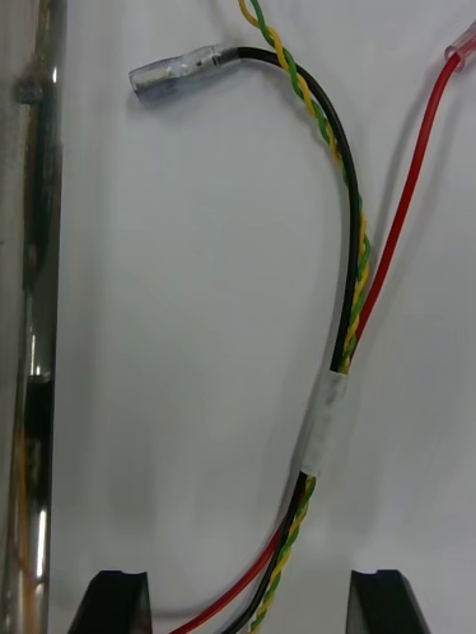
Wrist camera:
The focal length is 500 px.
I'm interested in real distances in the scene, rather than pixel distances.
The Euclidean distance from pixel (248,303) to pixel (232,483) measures 42 mm.
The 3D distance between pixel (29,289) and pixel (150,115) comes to 44 mm.
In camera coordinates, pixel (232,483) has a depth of 114 mm.
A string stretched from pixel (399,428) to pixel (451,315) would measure 27 mm.
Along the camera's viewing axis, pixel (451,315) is 107 mm out.
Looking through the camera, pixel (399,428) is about 110 mm away.
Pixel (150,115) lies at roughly 105 mm from the camera.
